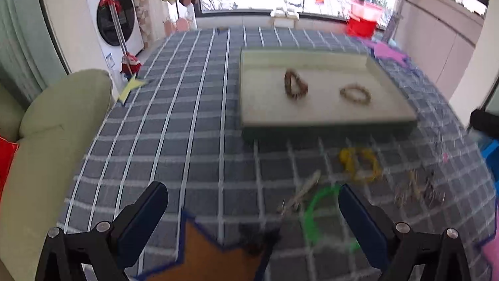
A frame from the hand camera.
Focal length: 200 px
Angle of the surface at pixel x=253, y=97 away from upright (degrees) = 89°
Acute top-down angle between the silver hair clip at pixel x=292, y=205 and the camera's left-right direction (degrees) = 40°
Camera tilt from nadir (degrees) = 39°
